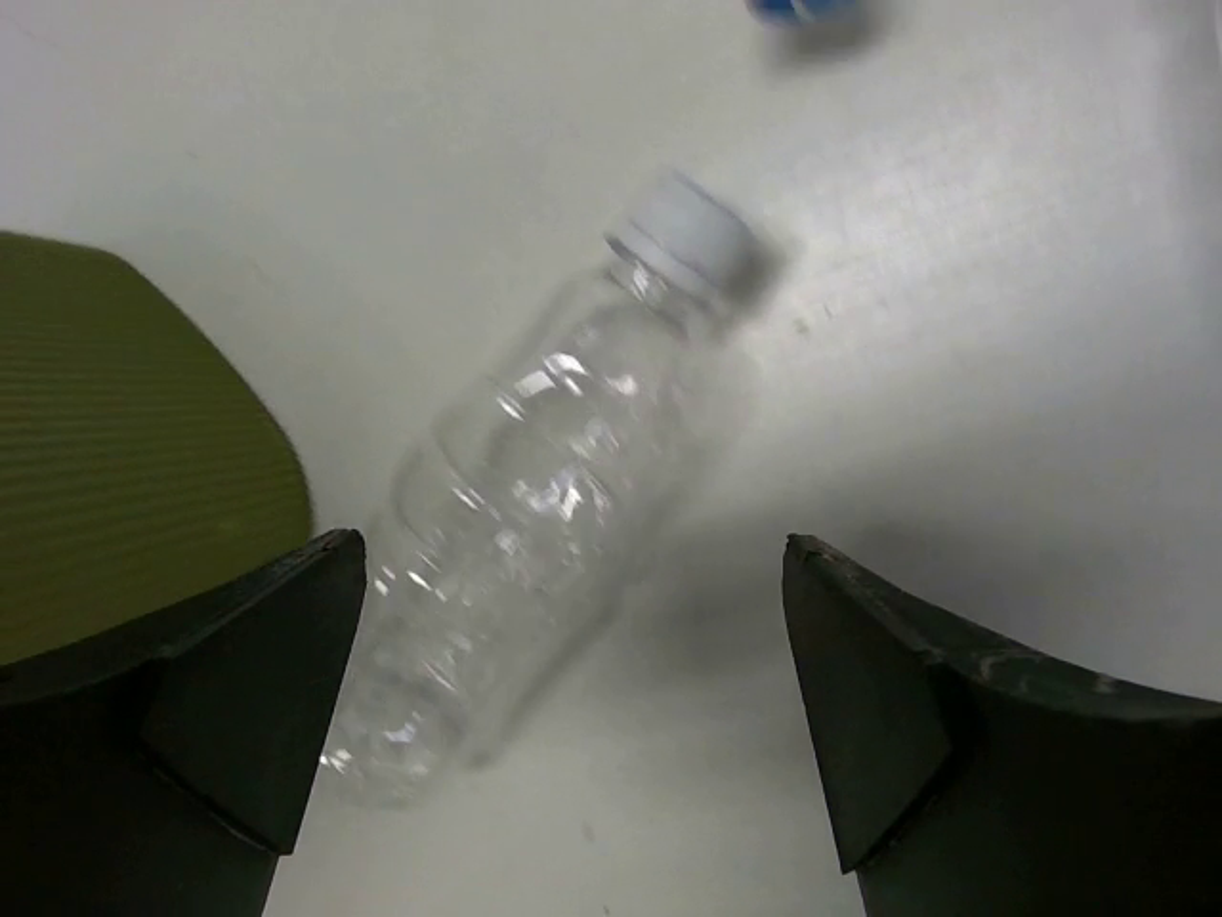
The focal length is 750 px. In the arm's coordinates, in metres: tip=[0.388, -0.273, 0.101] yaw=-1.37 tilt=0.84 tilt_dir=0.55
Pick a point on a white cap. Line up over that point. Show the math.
White cap: pixel (680, 234)
Where the gripper would land: (682, 490)
Error right in the picture ≈ 0.009 m
Error up in the picture ≈ 0.070 m
Picture right, in the arm's axes = (cos(yaw), sin(yaw)) = (cos(-1.37), sin(-1.37)) = (0.199, -0.980)
Picture up, in the arm's axes = (-sin(yaw), cos(yaw)) = (0.980, 0.199)
Move = error right · picture right + error up · picture up = 0.009 · (0.199, -0.980) + 0.070 · (0.980, 0.199) = (0.070, 0.005) m
Target = tip + move = (0.388, -0.273) + (0.070, 0.005) = (0.458, -0.268) m
Distance to move = √(0.070² + 0.005²) = 0.070 m
Lined up to begin with (within 0.02 m)? 0.070 ≥ 0.02, so no
